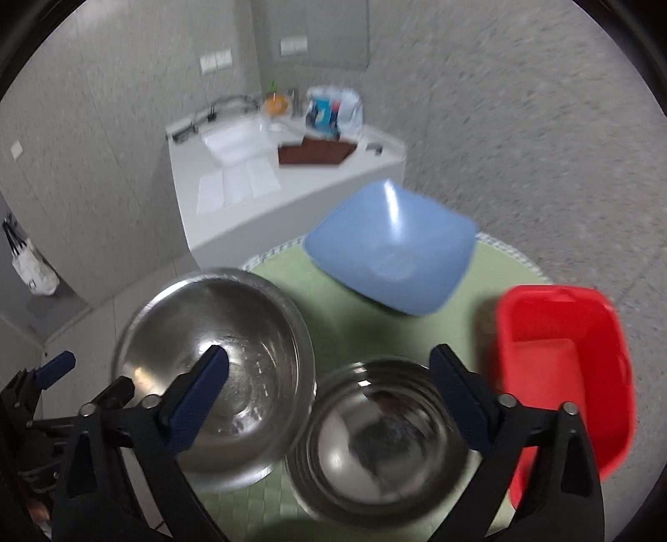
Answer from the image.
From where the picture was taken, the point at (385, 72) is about 20.1 in away.
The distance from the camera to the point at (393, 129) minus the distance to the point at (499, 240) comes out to 4.8 in.
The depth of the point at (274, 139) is 31.2 in.
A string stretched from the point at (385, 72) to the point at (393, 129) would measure 6.8 in.
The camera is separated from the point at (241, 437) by 7.5 in.
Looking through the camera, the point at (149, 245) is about 56.4 in away.
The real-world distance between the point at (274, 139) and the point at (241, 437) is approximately 34.3 in.
